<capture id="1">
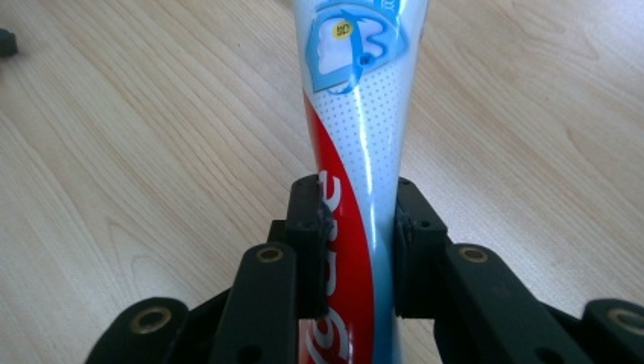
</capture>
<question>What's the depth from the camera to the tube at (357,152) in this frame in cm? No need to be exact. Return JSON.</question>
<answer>{"estimate_cm": 8}</answer>
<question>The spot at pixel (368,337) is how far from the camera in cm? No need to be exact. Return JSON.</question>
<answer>{"estimate_cm": 8}</answer>
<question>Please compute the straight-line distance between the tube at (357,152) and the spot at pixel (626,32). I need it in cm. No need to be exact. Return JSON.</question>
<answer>{"estimate_cm": 23}</answer>
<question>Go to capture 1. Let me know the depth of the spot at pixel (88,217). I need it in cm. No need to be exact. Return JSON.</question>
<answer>{"estimate_cm": 21}</answer>
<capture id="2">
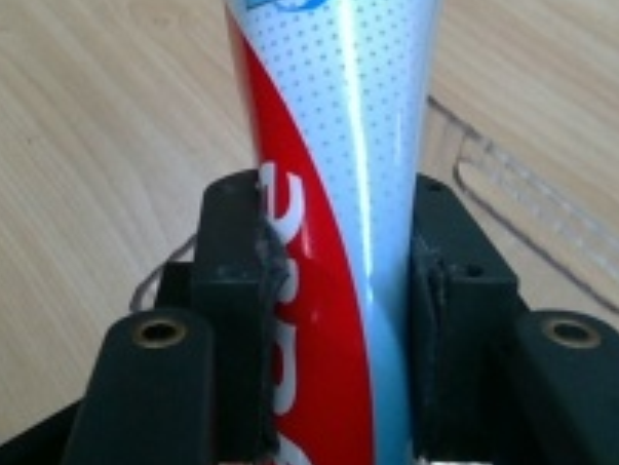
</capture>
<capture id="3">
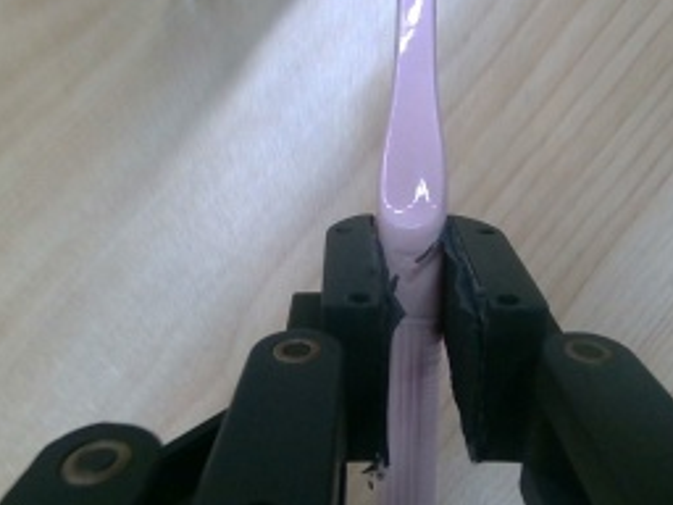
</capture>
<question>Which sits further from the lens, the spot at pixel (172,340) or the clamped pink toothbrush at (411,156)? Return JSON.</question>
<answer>{"estimate": "spot at pixel (172,340)"}</answer>
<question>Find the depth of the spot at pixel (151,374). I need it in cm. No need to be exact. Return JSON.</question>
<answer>{"estimate_cm": 17}</answer>
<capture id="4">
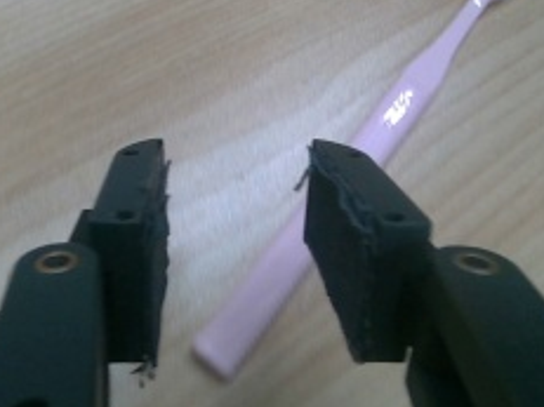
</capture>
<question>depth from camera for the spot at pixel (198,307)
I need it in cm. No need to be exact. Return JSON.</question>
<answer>{"estimate_cm": 13}</answer>
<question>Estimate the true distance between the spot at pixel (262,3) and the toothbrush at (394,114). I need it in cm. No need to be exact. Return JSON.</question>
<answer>{"estimate_cm": 6}</answer>
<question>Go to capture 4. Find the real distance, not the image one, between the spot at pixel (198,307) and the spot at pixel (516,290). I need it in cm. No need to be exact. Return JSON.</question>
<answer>{"estimate_cm": 8}</answer>
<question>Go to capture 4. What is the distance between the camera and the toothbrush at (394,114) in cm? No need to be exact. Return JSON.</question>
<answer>{"estimate_cm": 17}</answer>
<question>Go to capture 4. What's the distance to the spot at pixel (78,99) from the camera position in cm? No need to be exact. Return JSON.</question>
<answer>{"estimate_cm": 15}</answer>
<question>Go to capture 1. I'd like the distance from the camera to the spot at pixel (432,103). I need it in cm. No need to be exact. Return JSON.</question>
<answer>{"estimate_cm": 20}</answer>
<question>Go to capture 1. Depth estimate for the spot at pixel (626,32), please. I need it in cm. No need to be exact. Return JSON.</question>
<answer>{"estimate_cm": 20}</answer>
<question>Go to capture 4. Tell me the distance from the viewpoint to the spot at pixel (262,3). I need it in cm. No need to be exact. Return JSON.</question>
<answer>{"estimate_cm": 17}</answer>
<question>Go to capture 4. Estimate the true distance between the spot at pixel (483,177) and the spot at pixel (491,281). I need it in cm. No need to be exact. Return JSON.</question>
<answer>{"estimate_cm": 10}</answer>
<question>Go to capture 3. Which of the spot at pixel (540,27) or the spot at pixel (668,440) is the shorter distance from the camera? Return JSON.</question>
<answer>{"estimate": "spot at pixel (668,440)"}</answer>
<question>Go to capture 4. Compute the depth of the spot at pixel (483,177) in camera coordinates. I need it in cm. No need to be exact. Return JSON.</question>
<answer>{"estimate_cm": 16}</answer>
